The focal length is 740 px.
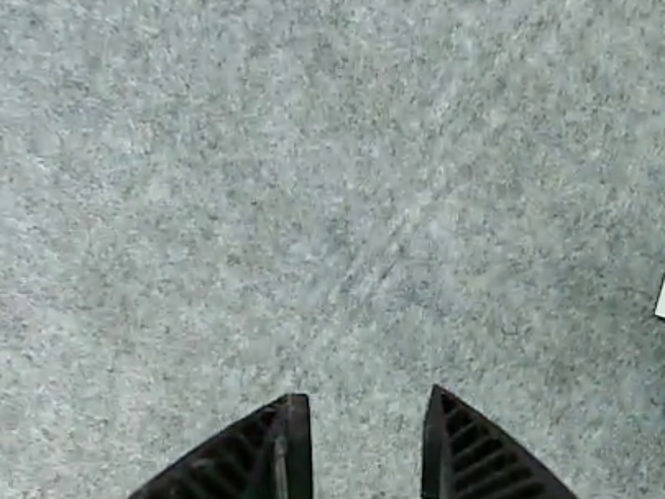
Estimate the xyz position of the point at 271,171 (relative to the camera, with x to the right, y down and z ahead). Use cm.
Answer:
(-1.9, -2.5, 24.1)

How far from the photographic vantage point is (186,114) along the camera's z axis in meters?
0.239

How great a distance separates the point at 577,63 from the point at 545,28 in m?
0.014

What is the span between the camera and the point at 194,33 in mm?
234

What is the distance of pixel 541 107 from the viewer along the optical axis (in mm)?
235

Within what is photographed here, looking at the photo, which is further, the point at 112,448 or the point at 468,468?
the point at 112,448

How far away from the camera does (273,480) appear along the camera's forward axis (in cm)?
11.7

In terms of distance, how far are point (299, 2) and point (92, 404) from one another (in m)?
0.149

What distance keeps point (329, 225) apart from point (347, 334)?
0.037 meters

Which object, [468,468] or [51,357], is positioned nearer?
[468,468]

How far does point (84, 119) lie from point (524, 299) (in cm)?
15.3

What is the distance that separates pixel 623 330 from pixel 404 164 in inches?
3.58

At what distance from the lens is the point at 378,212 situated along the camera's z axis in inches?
9.52

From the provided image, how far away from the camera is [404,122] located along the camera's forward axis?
0.237 meters

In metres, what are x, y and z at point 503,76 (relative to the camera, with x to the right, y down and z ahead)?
(0.053, -0.053, 0.234)

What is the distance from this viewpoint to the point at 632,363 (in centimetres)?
24.7

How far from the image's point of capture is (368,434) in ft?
0.832

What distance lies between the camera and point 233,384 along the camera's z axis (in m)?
0.252

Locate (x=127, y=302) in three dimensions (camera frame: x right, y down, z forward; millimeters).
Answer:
(-68, 18, 249)

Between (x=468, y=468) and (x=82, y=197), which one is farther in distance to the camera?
(x=82, y=197)

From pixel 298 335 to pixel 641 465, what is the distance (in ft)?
0.413
